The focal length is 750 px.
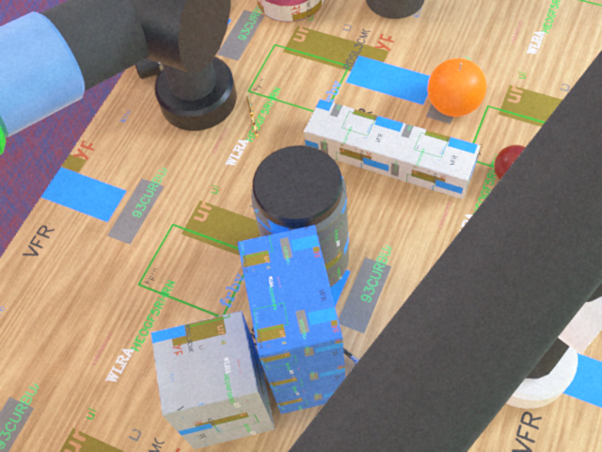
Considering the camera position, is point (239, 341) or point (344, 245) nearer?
point (239, 341)

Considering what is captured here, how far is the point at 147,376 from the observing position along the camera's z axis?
0.71 metres

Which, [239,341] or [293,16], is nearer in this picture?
[239,341]

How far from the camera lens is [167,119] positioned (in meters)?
0.84

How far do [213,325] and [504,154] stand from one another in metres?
0.35

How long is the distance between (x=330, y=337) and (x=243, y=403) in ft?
0.33

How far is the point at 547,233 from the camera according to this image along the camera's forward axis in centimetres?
24.3

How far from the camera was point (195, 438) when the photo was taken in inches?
25.45

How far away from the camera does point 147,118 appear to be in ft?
2.82

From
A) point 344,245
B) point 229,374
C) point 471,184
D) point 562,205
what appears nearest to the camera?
point 562,205

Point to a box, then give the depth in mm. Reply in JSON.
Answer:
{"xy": [212, 380], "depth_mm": 579}

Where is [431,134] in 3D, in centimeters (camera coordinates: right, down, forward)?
(13.4, -9.4, 77.4)

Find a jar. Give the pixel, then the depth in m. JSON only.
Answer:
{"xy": [304, 201], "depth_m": 0.619}

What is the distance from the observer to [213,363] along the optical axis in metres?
0.58

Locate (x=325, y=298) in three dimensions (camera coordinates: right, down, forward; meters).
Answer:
(0.019, 0.054, 0.558)

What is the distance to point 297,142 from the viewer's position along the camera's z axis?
2.714 ft

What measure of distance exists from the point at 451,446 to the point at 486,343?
3.7 centimetres

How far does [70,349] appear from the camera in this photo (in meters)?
0.73

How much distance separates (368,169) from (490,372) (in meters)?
0.57
